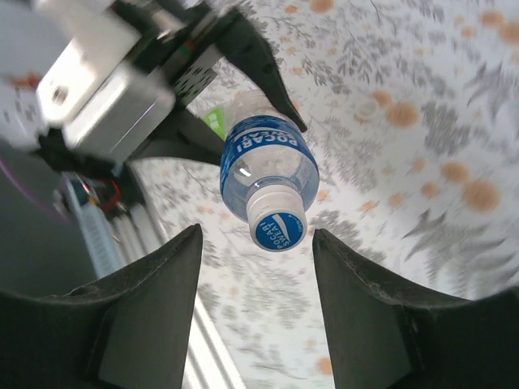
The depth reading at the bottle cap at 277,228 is 16 cm.
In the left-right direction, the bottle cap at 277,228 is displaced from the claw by 1 cm right.
